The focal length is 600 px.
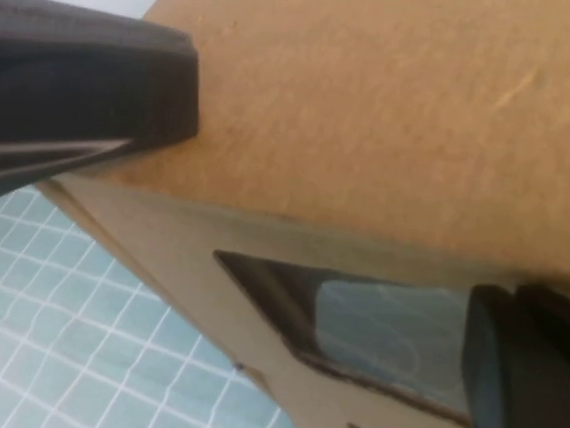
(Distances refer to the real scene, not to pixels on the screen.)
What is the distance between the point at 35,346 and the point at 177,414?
193 mm

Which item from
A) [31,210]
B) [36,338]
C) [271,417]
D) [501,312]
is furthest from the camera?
[31,210]

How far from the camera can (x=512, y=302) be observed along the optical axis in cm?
9.8

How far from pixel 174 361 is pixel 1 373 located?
0.19 metres

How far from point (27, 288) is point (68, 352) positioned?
121 mm

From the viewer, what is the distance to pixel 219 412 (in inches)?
17.56

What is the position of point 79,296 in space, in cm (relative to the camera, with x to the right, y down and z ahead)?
(-20.1, 8.1, 59.3)

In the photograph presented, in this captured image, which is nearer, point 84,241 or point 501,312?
point 501,312

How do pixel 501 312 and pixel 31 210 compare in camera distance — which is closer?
pixel 501 312

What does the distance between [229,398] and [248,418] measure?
25 mm

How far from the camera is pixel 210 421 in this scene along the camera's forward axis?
0.44 metres

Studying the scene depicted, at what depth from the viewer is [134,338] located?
1.730ft

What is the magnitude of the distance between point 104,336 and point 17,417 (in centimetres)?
9.8

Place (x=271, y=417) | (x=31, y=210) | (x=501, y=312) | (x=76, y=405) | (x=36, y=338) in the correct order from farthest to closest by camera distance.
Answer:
1. (x=31, y=210)
2. (x=36, y=338)
3. (x=76, y=405)
4. (x=271, y=417)
5. (x=501, y=312)

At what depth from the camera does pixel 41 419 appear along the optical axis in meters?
0.52

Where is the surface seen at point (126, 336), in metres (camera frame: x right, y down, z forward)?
(-0.139, 0.108, 0.533)

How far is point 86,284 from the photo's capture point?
0.60 m

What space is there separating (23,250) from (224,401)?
35.2 centimetres

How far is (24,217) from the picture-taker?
0.72 meters

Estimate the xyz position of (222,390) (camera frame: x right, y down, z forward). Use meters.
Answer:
(-0.047, 0.133, 0.457)

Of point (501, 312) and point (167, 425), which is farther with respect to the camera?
point (167, 425)

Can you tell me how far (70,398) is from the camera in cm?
51.5

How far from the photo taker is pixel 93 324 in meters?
0.56
